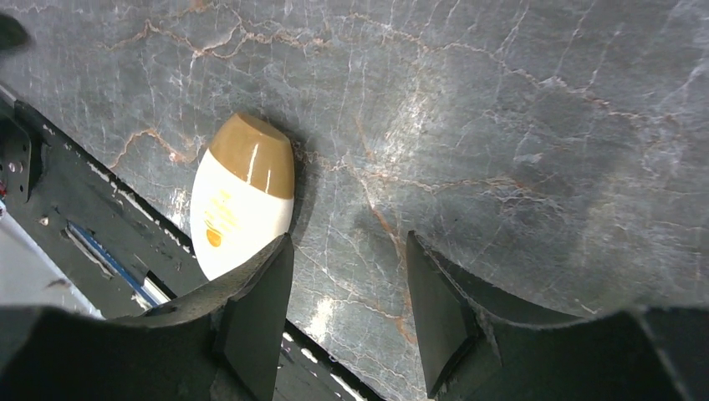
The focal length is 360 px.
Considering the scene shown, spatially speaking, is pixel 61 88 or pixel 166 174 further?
pixel 61 88

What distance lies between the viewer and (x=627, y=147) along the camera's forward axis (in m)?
0.119

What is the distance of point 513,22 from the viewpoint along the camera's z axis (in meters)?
0.130

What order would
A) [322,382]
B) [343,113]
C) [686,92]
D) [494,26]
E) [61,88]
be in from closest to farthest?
1. [686,92]
2. [494,26]
3. [343,113]
4. [322,382]
5. [61,88]

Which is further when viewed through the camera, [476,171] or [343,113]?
[343,113]

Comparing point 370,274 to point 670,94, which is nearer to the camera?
point 670,94

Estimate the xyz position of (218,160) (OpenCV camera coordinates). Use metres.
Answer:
(-0.066, -0.020, 0.177)

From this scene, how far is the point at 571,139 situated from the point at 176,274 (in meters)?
0.243

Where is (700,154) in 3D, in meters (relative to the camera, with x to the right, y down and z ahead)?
(0.107, -0.015, 0.111)

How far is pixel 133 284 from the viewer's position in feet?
0.889

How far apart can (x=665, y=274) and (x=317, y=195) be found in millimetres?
140

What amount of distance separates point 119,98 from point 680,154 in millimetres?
304

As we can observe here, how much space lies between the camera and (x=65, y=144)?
292 mm

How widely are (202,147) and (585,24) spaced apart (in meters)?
0.195

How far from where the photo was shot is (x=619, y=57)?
0.117 m

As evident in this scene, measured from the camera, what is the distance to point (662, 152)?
0.115 m

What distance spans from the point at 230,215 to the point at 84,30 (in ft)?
0.659

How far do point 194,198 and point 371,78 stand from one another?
0.372 feet

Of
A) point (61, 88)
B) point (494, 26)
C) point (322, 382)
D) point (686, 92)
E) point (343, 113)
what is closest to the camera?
point (686, 92)

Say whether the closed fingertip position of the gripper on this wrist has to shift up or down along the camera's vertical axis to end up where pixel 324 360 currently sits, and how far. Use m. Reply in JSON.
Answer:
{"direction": "down", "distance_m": 0.070}

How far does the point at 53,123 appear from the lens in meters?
0.298

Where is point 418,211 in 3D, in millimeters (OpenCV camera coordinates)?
(29, 4, 157)

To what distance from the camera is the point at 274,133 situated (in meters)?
0.171

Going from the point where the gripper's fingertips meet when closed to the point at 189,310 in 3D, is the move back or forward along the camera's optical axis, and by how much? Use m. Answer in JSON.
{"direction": "back", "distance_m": 0.077}

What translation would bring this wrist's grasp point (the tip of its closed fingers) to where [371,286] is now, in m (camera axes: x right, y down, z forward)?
(0.011, 0.024, 0.025)

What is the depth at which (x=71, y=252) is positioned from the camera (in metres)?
0.304

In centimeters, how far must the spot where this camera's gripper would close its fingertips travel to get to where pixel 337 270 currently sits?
3.8
